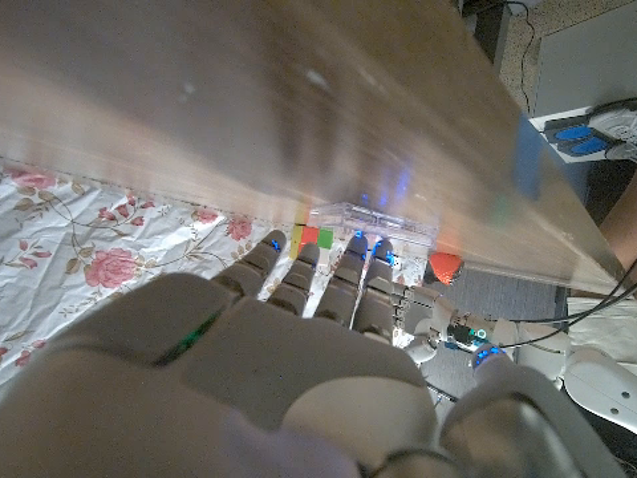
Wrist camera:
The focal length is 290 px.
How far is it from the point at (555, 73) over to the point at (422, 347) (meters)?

approx. 1.068 meters

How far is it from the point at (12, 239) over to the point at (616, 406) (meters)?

approx. 0.961 meters

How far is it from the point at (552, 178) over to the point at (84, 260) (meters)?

approx. 0.758 meters

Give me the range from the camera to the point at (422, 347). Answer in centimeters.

approx. 52.6 centimeters

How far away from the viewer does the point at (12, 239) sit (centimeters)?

approx. 57.7 centimeters

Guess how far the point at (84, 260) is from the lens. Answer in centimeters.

approx. 63.2 centimeters

